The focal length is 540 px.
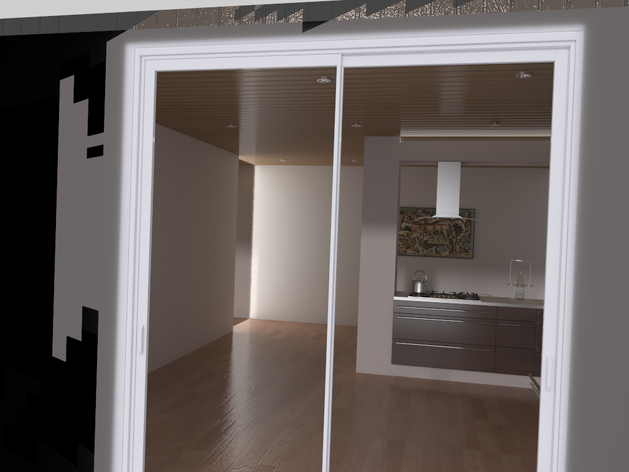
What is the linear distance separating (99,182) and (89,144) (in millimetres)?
221

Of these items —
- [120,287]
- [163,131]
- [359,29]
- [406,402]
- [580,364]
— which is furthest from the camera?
[163,131]

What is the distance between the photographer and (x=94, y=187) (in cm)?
307

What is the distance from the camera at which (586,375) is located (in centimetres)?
253

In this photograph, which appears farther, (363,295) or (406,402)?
(363,295)

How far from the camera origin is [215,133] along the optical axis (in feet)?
21.0

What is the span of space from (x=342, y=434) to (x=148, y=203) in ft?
8.12

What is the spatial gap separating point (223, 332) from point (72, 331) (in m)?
4.97

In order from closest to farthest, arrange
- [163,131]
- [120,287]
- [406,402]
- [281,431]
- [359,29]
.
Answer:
[359,29], [120,287], [281,431], [406,402], [163,131]

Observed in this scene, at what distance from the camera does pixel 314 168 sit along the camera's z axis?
934cm

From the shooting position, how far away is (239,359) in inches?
261

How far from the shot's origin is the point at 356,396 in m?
5.36

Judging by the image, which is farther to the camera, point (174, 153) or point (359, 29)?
point (174, 153)

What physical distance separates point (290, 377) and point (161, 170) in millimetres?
2675

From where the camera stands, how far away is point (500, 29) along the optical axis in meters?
2.60

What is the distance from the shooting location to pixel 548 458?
2626mm

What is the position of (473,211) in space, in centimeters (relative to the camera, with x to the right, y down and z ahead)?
(256, -39, 877)

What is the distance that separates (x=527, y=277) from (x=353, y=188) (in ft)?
10.3

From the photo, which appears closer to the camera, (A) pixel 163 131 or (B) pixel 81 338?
(B) pixel 81 338

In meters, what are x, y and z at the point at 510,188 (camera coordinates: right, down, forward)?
(3.12, -0.75, 8.66)

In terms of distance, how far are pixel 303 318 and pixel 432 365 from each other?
12.2 feet

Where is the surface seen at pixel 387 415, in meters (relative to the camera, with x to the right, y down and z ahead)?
(0.64, 1.59, 4.82)

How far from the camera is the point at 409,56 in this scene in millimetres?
2752
